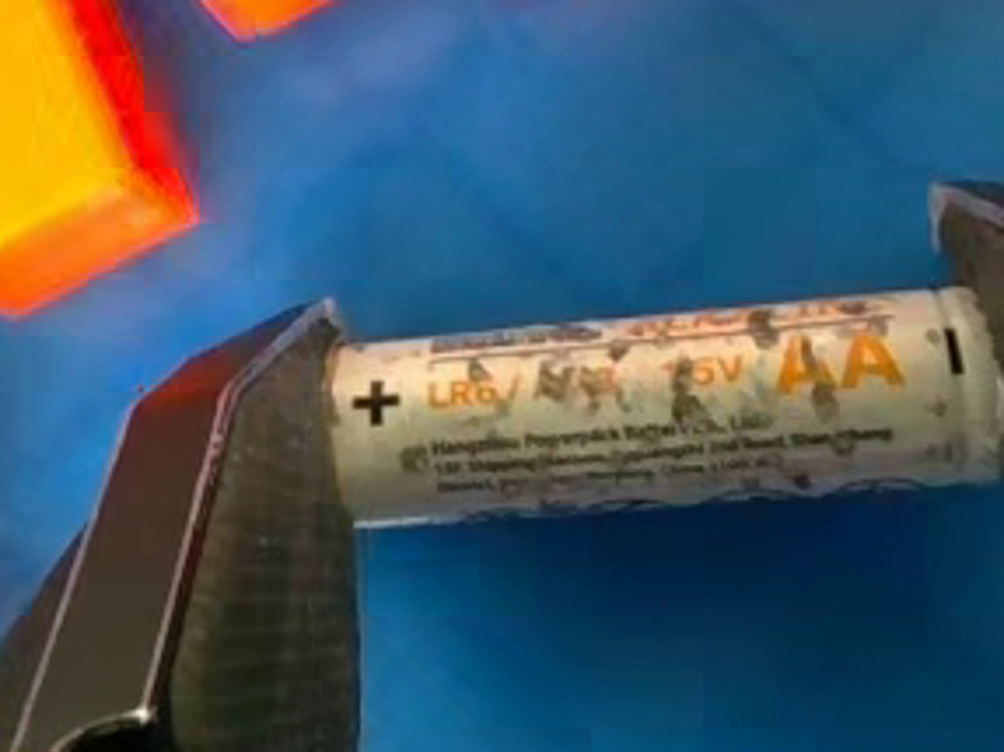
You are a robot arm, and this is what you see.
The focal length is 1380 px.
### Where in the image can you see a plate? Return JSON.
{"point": null}

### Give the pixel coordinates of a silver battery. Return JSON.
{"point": [666, 410]}

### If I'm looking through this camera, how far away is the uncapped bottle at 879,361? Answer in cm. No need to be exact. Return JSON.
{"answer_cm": null}

